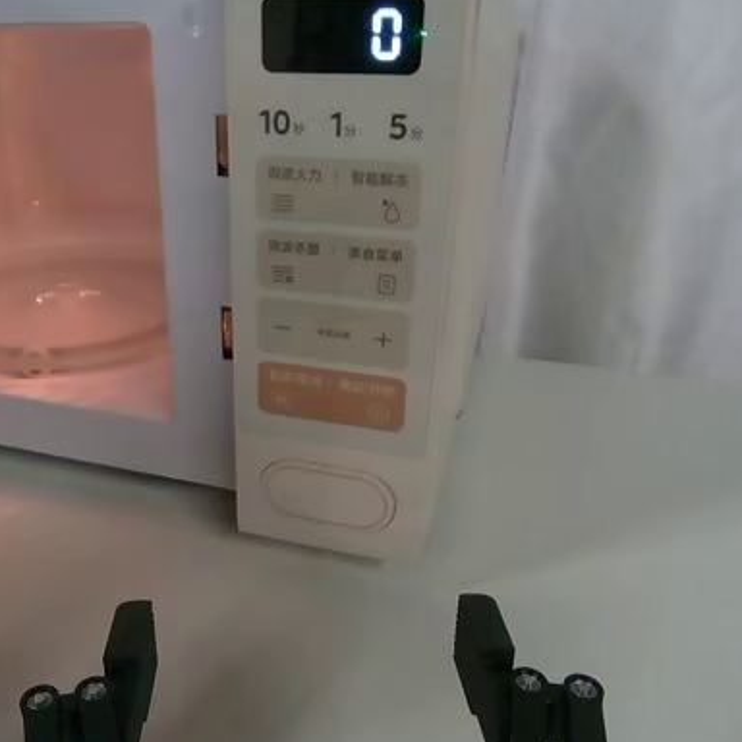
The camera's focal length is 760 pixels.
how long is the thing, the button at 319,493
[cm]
About 5.6 cm.

